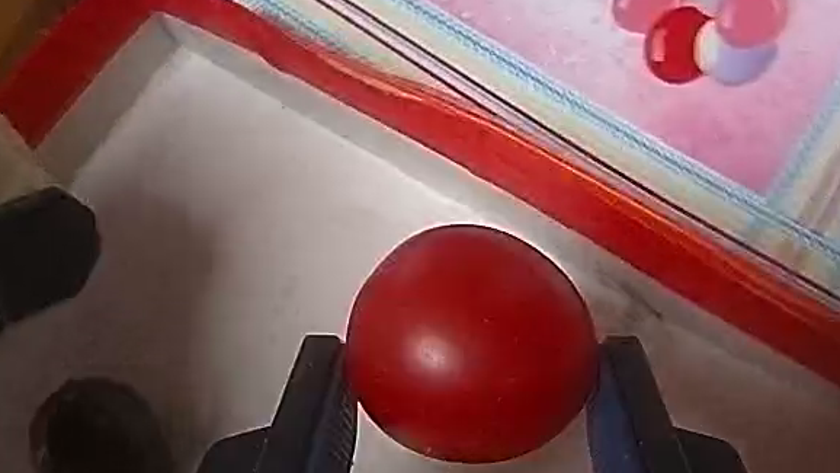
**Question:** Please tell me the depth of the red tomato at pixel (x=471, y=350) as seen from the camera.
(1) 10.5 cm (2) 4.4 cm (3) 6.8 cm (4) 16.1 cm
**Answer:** 1

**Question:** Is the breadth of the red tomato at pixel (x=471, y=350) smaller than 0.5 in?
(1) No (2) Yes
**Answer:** 1

